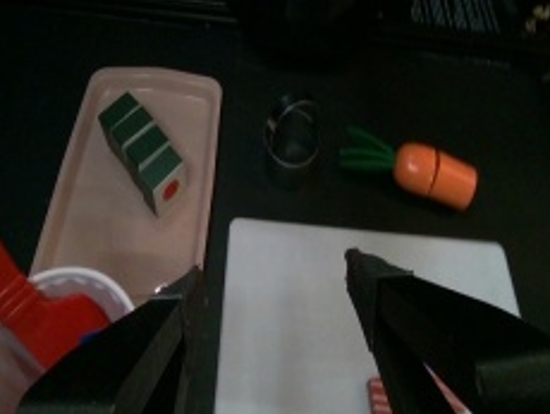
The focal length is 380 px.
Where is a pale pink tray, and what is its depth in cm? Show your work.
Pixel: (96, 218)
Edges: (66, 158), (208, 201)
Apparent span = √((208 − 66)² + (201 − 158)²) = 148 px
True span ≈ 14.5 cm
Distance = focal length × true span ÷ apparent span = 380 × 14.5 ÷ 148 = 37.2 cm
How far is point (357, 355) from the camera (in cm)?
31.6
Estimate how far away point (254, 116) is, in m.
0.42
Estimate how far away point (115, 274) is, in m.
0.33
